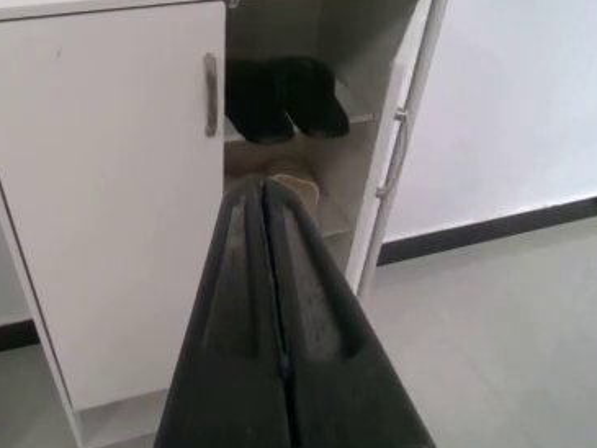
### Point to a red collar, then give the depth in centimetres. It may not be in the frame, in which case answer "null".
null

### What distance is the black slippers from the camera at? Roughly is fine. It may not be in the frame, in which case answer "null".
75 cm

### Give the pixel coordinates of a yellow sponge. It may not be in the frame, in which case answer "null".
null

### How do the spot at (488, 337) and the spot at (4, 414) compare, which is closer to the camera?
the spot at (4, 414)

